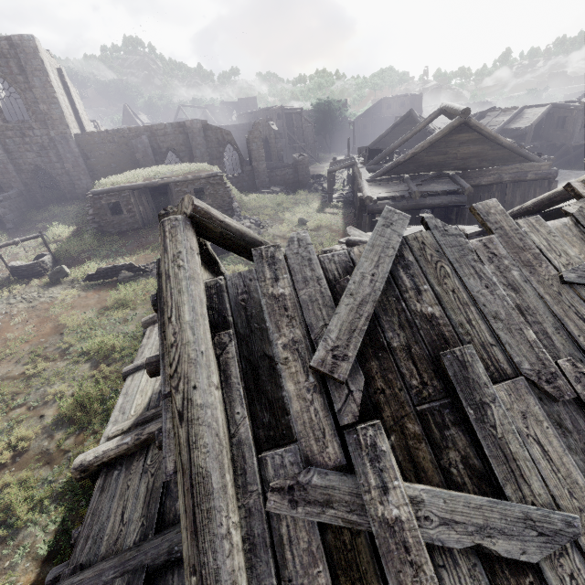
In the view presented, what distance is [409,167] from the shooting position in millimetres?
15422

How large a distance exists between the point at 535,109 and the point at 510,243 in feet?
113

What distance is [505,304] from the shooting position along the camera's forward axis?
11.0ft

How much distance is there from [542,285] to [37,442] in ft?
40.4

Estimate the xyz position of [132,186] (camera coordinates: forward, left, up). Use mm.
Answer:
(19062, 10395, 6940)

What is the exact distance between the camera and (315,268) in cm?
360

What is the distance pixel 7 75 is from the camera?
67.4ft

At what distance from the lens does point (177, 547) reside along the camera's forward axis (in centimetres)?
333

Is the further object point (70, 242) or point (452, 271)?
point (70, 242)

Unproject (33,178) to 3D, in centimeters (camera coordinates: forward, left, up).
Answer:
(2330, 2064, 906)

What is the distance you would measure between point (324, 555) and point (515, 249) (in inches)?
157

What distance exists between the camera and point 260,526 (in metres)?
2.41

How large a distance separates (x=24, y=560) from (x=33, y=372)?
663 cm

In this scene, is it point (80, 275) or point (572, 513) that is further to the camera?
point (80, 275)

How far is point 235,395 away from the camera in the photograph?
2.91 m

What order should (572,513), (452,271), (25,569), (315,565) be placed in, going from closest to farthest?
(315,565)
(572,513)
(452,271)
(25,569)

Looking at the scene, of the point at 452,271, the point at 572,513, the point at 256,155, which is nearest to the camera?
the point at 572,513

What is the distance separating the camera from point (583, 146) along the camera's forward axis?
27172 millimetres

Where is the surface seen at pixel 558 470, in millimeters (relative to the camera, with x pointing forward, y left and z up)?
(2609, -2369, -1586)

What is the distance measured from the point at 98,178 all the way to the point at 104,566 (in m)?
28.8

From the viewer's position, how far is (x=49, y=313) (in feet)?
44.9

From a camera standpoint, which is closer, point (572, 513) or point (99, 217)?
point (572, 513)

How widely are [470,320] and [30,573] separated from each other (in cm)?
956
